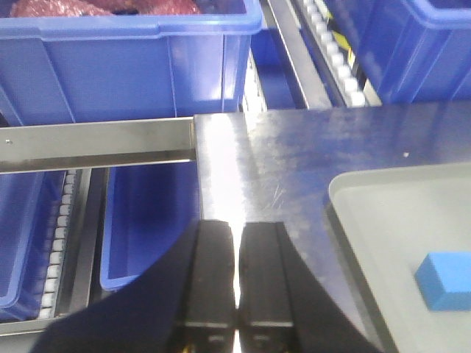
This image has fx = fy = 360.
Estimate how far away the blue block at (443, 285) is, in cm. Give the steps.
Real span ≈ 4.6 cm
Edge pixels: (443, 252), (443, 310)
Span in pixels = 310 − 252 = 58 px
Depth = focal length × real span / span in pixels = 360 × 4.6 / 58 = 28.6 cm
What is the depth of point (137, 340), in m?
0.061
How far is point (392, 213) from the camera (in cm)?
37.6
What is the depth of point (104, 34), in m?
0.389
